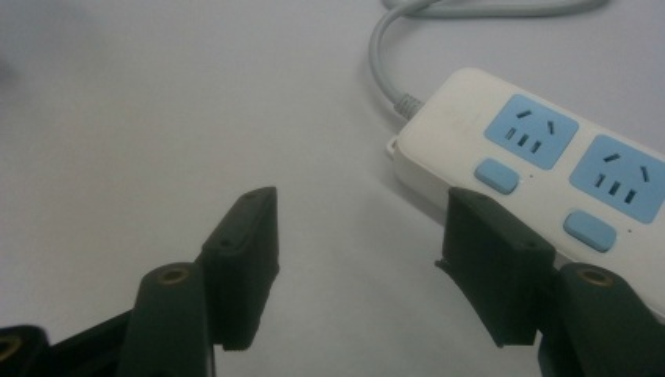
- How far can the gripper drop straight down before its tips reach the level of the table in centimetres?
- 7cm
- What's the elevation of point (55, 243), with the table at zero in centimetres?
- 0cm
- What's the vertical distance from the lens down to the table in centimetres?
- 17cm
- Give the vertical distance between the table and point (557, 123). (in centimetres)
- 3cm
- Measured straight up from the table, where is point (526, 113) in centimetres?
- 3cm
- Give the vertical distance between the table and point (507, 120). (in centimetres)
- 3cm
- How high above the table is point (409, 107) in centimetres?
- 2cm
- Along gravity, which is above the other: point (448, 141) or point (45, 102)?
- Point (448, 141)
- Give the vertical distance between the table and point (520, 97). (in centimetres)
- 3cm
